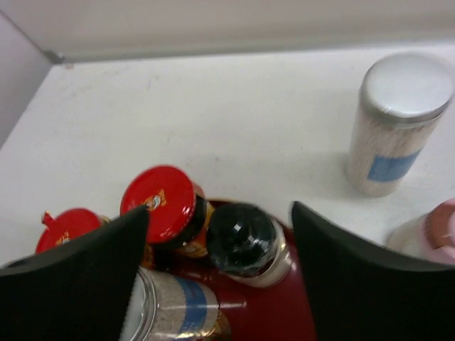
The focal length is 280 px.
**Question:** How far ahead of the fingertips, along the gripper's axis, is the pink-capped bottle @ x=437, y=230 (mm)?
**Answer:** 9

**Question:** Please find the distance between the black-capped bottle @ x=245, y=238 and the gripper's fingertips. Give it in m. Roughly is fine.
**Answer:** 0.06

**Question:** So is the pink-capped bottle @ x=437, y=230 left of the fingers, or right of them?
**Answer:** right

